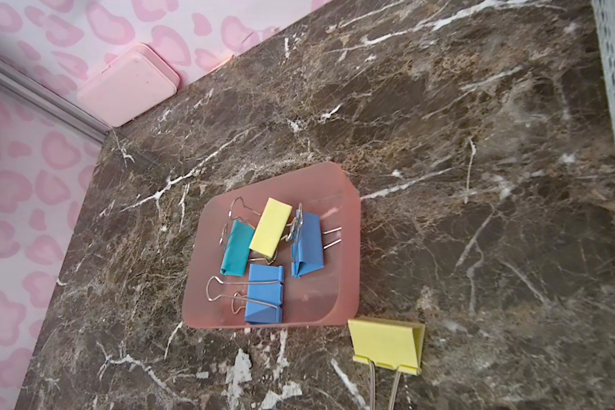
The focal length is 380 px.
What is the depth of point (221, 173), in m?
0.495
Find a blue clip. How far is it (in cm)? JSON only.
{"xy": [267, 293], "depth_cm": 34.6}
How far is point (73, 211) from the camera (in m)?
0.756
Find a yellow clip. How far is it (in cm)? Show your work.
Pixel: (275, 216)
Endpoints: (260, 253), (282, 203)
Apparent size = sqrt((282 - 260)^2 + (253 - 203)^2) = 55 px
Physical size ≈ 5.0 cm
Depth = focal length * physical size / apparent size = 380 * 5.0 / 55 = 34.5 cm
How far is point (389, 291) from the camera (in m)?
0.300
